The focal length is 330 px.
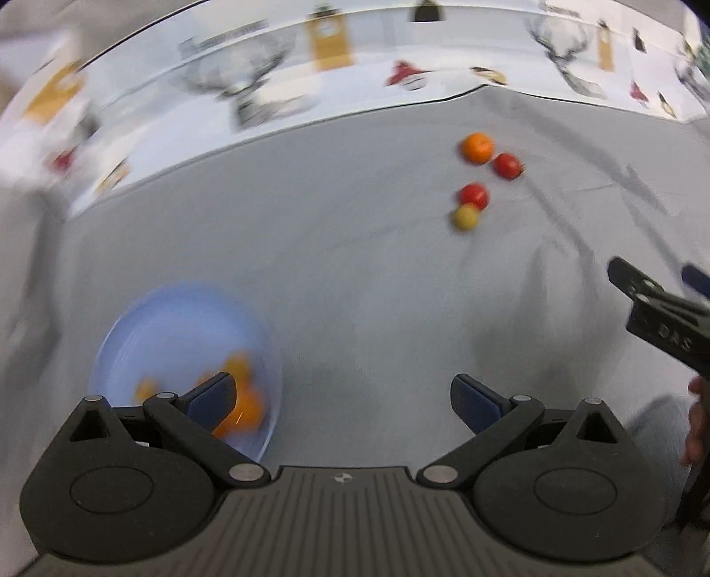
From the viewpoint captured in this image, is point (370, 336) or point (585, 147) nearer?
point (370, 336)

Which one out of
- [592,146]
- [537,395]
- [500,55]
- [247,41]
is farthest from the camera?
[500,55]

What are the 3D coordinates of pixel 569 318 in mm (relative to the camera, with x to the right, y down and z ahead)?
(214, 21, 264)

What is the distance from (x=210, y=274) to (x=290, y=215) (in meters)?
0.103

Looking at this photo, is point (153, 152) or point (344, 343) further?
point (153, 152)

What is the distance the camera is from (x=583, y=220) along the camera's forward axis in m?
0.306

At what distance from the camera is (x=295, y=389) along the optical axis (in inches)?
10.40

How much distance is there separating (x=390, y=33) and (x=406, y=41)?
0.100 feet

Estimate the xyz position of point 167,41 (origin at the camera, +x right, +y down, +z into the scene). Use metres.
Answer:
(-0.268, -0.380, 0.327)

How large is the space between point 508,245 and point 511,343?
0.340 ft

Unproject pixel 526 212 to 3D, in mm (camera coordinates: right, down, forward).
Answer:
(198, -93, 318)

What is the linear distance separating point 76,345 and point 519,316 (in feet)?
1.564

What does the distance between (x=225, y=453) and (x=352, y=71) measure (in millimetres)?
537

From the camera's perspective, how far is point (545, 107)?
376 millimetres

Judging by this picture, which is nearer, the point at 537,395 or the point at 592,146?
the point at 537,395

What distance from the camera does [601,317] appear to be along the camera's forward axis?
0.260 meters

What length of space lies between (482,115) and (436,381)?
0.362m

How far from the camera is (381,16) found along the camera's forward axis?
37.5 centimetres

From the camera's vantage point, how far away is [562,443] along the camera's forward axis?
0.205ft

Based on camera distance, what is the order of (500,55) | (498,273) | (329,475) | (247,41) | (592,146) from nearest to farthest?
(329,475) → (498,273) → (592,146) → (247,41) → (500,55)

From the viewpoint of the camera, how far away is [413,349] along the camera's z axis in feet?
0.889

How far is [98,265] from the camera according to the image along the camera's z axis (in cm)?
33.1

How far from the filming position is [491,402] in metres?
0.103
